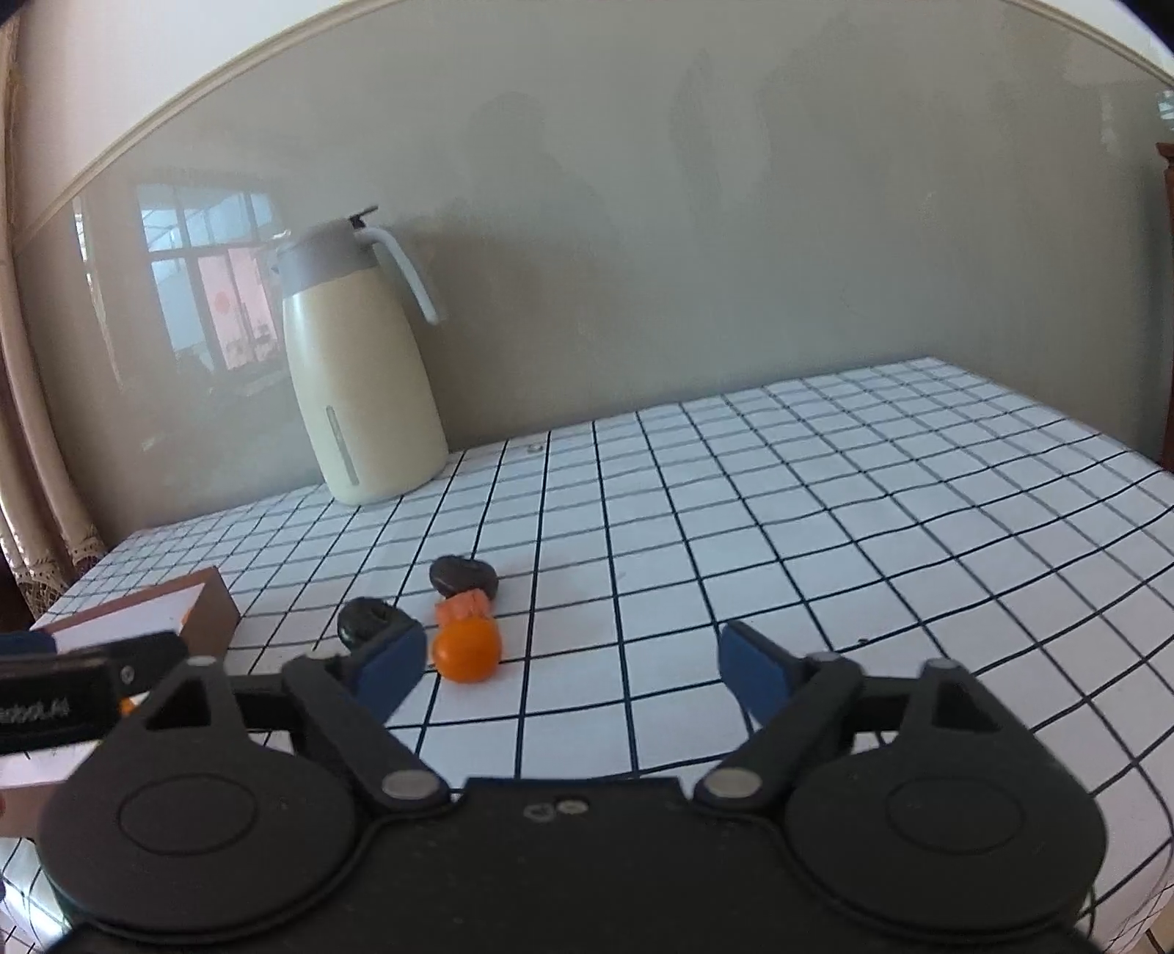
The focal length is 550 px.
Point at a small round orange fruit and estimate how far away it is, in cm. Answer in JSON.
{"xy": [467, 647], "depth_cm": 24.6}
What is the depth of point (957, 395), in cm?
43.4
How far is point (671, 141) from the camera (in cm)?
47.5
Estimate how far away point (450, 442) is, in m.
0.604
